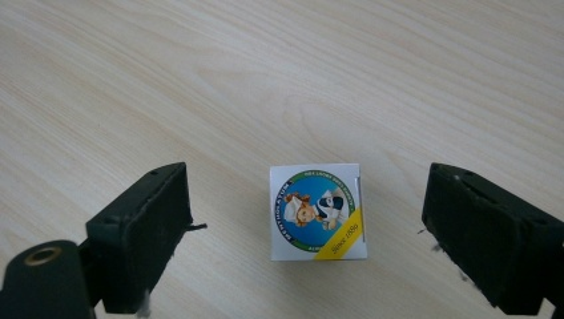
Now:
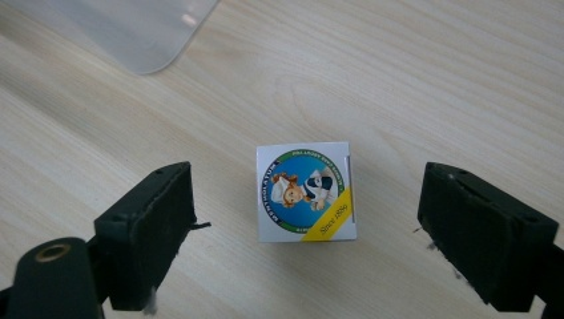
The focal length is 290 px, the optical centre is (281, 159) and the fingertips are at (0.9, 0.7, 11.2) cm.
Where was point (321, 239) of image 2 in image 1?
[332, 258]
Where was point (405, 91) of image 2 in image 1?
[409, 112]
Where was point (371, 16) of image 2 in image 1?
[376, 41]
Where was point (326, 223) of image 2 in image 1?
[337, 243]
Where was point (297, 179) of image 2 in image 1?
[309, 199]
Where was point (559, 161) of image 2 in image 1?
[560, 183]
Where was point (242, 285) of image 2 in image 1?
[250, 302]
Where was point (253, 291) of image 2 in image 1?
[261, 308]
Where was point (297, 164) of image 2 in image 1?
[309, 184]
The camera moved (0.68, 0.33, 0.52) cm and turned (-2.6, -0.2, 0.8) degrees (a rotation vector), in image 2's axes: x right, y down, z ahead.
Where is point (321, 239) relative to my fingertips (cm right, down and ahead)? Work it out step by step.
In image 1: (332, 258)
Lens distortion: small
Without the rotation = (332, 258) rotated by (2.6, 0.2, -0.8) degrees = (334, 243)
Parallax in x = 334 - 321 = 13 px
Pixels from centre = 334 - 281 = 53 px
Depth = (focal length * move right - pixels from centre * move ahead) / parallax = (290 * 0.68 - 53 * 0.52) / 13 = (197.2 - 27.56) / 13 = 169.64 / 13 = 13.0 cm
Right of the camera = (x - centre x) * depth / focal length = (321 - 281) * 13.0 / 290 = 1.8 cm
Down from the camera = (y - centre y) * depth / focal length = (239 - 159) * 13.0 / 290 = 3.6 cm
Offset = (right, down, depth) - fingertips = (1.8, 3.6, 13.0) - (0.9, 0.7, 11.2) = (0.9, 2.9, 1.8) cm
Would the fingertips close on that exact spot? no
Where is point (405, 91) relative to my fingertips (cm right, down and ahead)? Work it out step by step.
In image 1: (409, 112)
Lens distortion: small
Without the rotation = (409, 112) rotated by (2.6, 0.2, -0.8) degrees = (411, 96)
Parallax in x = 411 - 405 = 6 px, too small to triangulate
Depth: about 20.7 cm
Right of the camera = (x - centre x) * depth / focal length = (405 - 281) * 20.7 / 290 = 8.9 cm
Down from the camera = (y - centre y) * depth / focal length = (91 - 159) * 20.7 / 290 = -4.9 cm
Offset = (right, down, depth) - fingertips = (8.9, -4.9, 20.7) - (0.9, 0.7, 11.2) = (8.0, -5.6, 9.5) cm
Would the fingertips close on that exact spot? no
